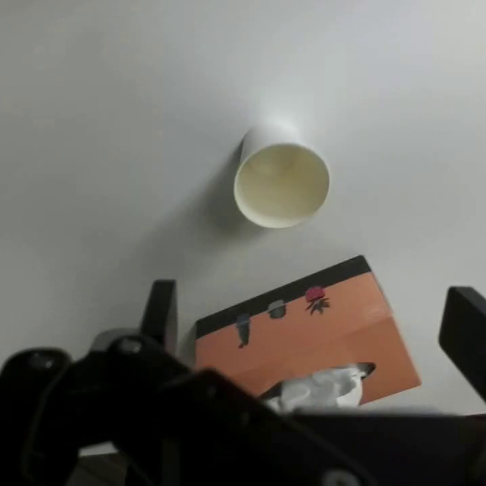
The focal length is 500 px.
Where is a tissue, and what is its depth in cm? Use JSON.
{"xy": [320, 389], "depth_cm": 53.3}
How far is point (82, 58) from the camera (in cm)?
49.3
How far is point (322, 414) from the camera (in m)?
0.095
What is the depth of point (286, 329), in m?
0.567
